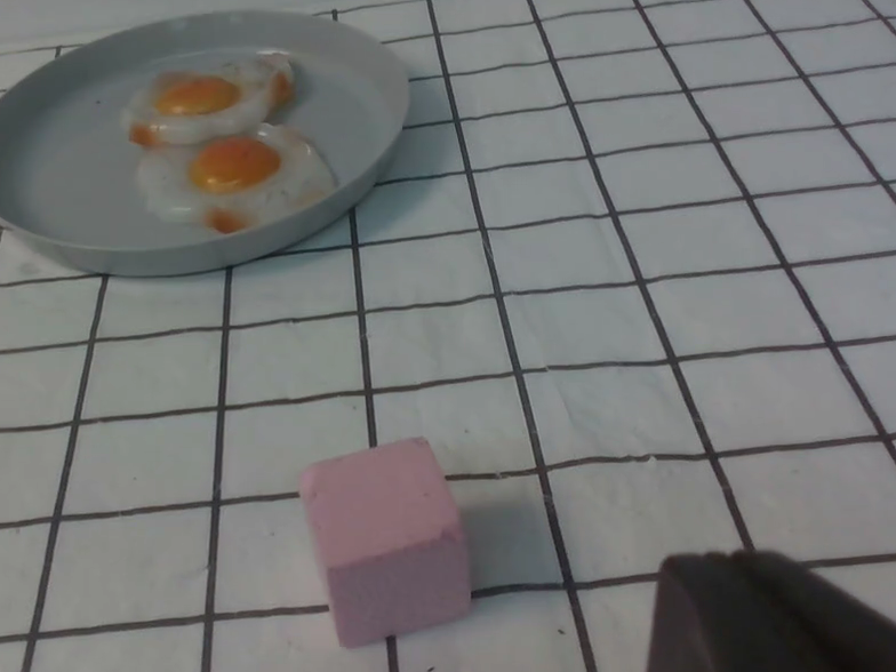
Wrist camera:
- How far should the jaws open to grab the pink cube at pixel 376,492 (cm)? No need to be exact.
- 3 cm
